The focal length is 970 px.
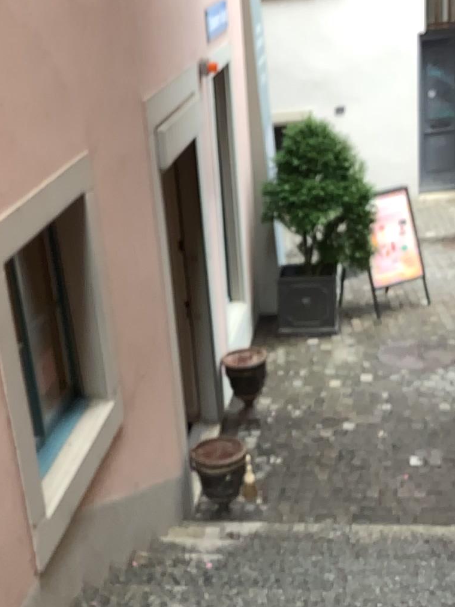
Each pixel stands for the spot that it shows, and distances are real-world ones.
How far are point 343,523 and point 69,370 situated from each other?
181 cm

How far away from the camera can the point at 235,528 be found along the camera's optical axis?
4942 mm

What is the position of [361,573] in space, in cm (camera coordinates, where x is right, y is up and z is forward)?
(55, -111, 394)

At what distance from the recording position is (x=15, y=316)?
3254 mm

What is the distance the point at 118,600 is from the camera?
371 cm

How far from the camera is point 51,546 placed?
3.67 m

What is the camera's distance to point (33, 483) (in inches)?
130

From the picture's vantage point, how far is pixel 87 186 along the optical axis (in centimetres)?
393

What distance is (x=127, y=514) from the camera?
15.2ft

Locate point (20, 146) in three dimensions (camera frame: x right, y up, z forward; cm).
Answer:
(-70, 53, 328)

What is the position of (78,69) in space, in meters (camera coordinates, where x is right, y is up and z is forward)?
(-0.61, 0.95, 3.96)

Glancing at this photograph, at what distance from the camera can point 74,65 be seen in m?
3.89

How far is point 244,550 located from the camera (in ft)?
14.5
